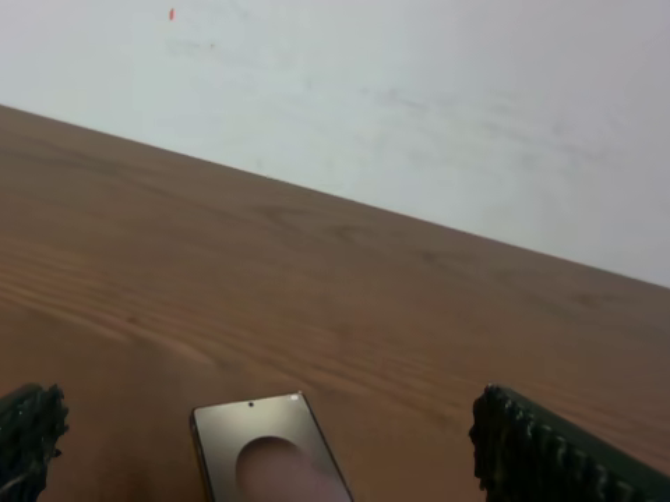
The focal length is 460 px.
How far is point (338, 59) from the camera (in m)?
0.540
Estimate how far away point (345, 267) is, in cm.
47.7
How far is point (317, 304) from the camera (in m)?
0.408
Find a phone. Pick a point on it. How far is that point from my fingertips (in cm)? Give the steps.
Where the fingertips would meet: pixel (264, 411), depth: about 9.5 cm
Phone: pixel (267, 460), depth: about 25.8 cm
Ahead = object depth - fingertip depth = 25.8 - 9.5 = 16.3 cm
Right of the fingertips: about 0.0 cm
Down from the fingertips: about 8.6 cm
Total distance = sqrt(ahead^2 + right^2 + down^2) = sqrt(16.3^2 + 0.0^2 + 8.6^2) = 18.4 cm
